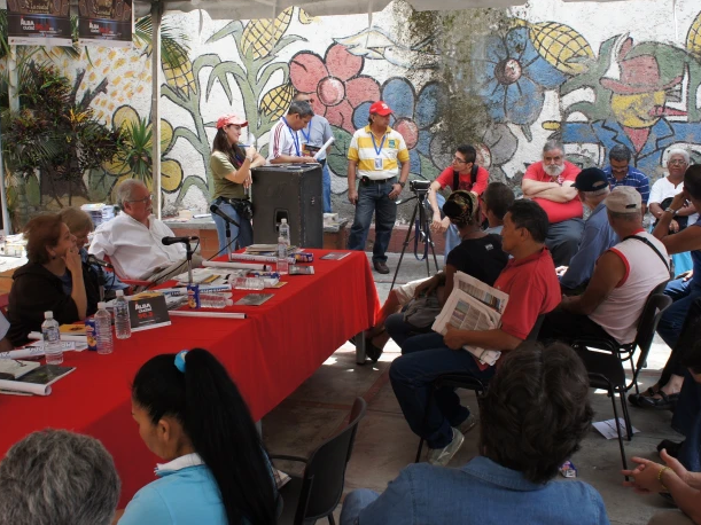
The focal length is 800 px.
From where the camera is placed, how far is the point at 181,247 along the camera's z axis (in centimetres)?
674

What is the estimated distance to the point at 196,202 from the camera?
11087 millimetres

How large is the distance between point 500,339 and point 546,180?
4.07 metres

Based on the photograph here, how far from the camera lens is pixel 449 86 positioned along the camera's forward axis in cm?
982

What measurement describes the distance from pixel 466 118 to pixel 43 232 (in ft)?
21.9

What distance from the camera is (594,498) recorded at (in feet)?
6.36

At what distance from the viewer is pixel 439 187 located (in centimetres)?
821

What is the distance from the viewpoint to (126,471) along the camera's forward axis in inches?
114

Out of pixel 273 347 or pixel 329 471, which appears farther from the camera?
pixel 273 347

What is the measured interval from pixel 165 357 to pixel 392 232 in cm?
791

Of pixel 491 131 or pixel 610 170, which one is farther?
pixel 491 131

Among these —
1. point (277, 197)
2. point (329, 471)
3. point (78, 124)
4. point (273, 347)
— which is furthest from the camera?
point (78, 124)

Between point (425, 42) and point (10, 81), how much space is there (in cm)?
597

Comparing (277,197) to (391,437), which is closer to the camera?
(391,437)

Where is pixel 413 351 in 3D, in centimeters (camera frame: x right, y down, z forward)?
(37, 52, 469)

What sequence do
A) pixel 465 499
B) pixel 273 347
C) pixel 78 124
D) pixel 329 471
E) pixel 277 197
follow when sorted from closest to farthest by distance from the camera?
pixel 465 499, pixel 329 471, pixel 273 347, pixel 277 197, pixel 78 124

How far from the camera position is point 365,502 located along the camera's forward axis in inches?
99.9

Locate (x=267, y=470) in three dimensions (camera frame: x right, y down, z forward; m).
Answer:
(-0.22, 0.56, 2.13)

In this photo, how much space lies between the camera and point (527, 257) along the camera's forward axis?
4.05 meters

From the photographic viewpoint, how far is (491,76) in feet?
31.7

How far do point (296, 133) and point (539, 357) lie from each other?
7.29 meters

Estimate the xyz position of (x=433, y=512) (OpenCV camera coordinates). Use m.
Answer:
(0.19, 0.57, 1.82)

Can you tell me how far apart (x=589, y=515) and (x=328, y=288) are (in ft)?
10.9
